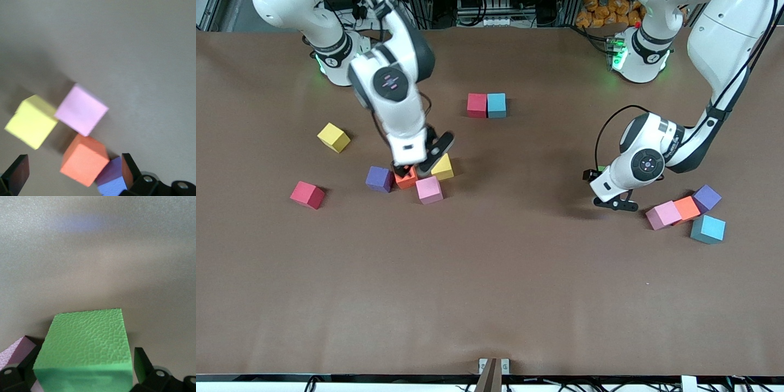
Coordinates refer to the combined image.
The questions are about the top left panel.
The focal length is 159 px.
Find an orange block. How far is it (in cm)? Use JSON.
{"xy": [85, 159], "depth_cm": 26.4}
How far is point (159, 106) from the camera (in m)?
0.310
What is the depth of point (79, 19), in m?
0.281
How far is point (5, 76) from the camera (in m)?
0.295
